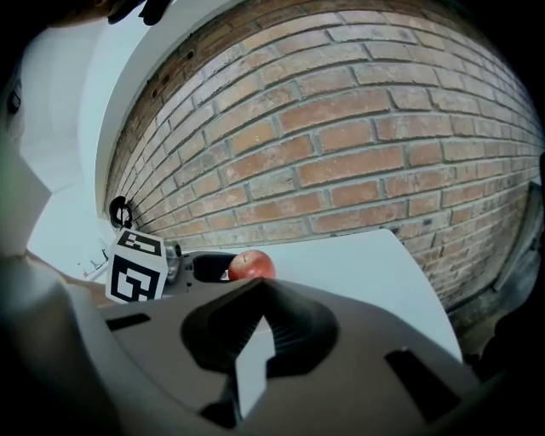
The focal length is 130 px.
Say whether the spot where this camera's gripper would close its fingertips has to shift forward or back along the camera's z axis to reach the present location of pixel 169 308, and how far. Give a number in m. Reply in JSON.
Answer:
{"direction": "back", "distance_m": 0.060}

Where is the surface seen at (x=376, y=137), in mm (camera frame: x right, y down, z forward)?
(203, -151, 180)

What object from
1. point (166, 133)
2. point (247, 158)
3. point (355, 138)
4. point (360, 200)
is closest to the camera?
point (355, 138)

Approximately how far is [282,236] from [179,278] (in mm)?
248

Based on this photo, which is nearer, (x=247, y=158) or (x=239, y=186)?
(x=247, y=158)

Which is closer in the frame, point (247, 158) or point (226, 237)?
point (247, 158)

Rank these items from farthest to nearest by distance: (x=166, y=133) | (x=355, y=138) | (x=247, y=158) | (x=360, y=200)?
(x=166, y=133)
(x=247, y=158)
(x=360, y=200)
(x=355, y=138)

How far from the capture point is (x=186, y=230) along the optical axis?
0.45m

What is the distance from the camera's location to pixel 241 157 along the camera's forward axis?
0.911 feet

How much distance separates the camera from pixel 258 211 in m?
0.32

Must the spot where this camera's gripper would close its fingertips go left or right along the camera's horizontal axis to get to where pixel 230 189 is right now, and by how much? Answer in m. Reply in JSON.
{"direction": "left", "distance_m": 0.095}

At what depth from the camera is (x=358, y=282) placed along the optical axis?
16.6 centimetres

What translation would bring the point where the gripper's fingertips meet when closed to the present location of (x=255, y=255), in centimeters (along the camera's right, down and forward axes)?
(-1.7, 0.9, 9.3)

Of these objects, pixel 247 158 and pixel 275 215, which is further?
pixel 275 215

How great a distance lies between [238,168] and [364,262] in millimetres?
326

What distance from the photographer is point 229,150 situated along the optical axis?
0.28 meters

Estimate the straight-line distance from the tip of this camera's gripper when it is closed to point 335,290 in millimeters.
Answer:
142

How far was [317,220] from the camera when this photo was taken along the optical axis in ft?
0.94

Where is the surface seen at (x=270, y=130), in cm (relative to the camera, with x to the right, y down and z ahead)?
(0.1, -17.7, 23.6)

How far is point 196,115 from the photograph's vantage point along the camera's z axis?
0.843 ft

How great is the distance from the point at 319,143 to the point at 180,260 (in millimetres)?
314

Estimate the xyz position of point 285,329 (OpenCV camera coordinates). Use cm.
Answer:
(1.1, 8.1, 7.6)

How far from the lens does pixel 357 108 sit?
0.17m

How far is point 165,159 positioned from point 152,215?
0.34 meters

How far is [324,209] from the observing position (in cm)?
27.2

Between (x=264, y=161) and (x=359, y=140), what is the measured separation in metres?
0.20

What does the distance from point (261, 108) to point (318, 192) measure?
0.21 m
